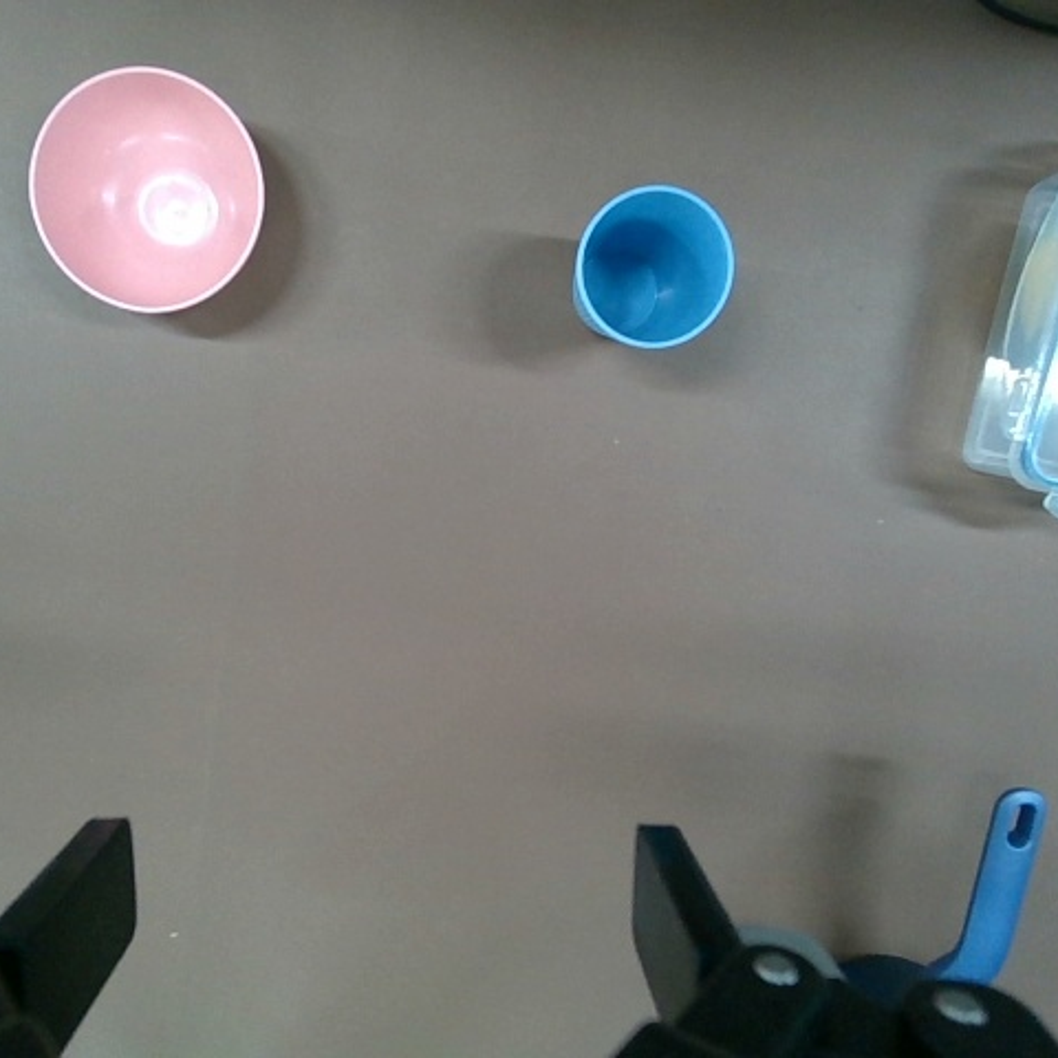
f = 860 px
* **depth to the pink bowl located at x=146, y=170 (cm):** 52.5
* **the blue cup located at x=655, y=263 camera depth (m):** 0.526
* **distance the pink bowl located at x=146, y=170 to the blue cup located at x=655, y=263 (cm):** 32.0
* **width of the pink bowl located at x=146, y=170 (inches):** 5.3
